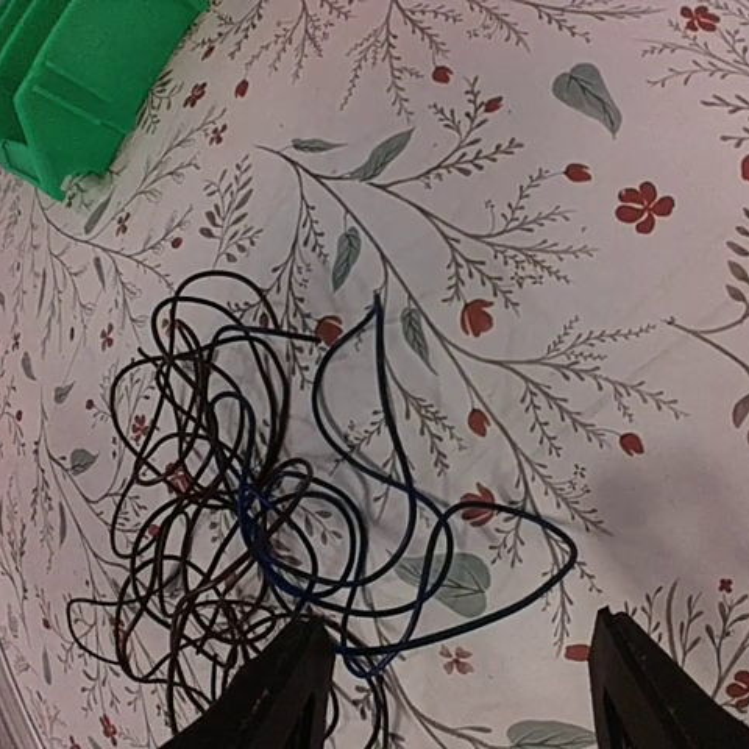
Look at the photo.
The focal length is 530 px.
Right now, the green three-compartment bin at pixel <58, 77> is 315mm from the gripper tips.
